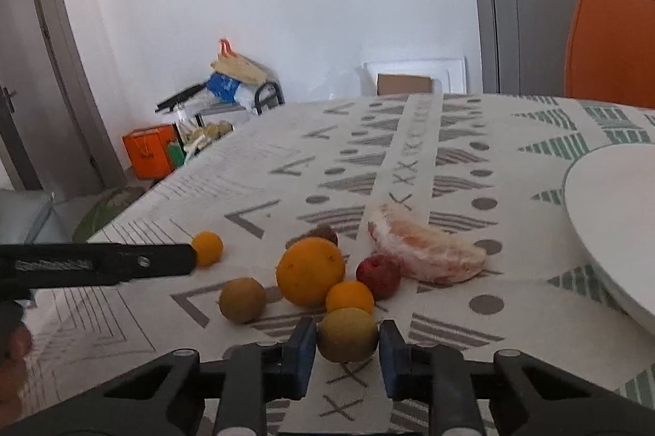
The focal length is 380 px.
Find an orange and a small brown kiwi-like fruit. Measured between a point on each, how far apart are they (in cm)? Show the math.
Orange: at (312, 263), depth ≈ 19.8 cm
Small brown kiwi-like fruit: at (241, 303), depth ≈ 20.3 cm
Gap in the image plane ≈ 4.6 cm
Depth gap = 20.3 − 19.8 = 0.5 cm
Straight-line distance = √(gap in the image plane² + depth gap²) = √(4.6² + 0.5²) = 4.6 cm
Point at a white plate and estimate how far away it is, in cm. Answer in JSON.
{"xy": [629, 196], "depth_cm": 21.4}
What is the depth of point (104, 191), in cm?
247.6
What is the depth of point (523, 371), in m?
0.077
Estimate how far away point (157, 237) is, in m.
0.303
